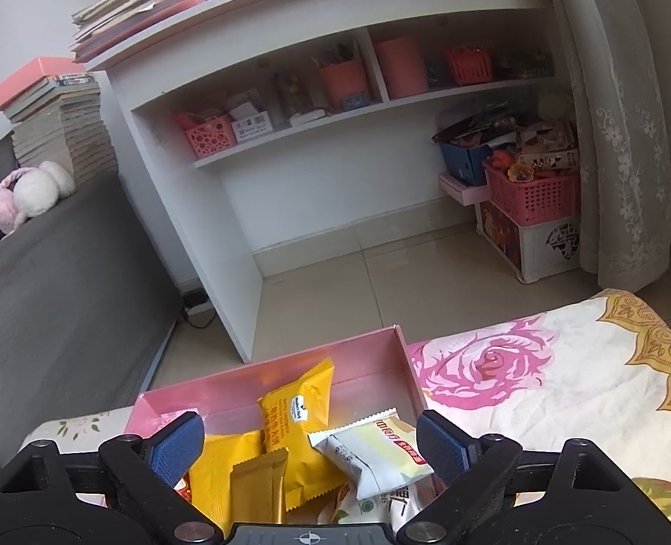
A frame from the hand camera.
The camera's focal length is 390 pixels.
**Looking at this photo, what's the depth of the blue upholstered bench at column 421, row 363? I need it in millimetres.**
Not in view.

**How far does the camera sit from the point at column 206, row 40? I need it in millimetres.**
566 mm.

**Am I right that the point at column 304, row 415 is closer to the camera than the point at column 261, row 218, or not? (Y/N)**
Y.

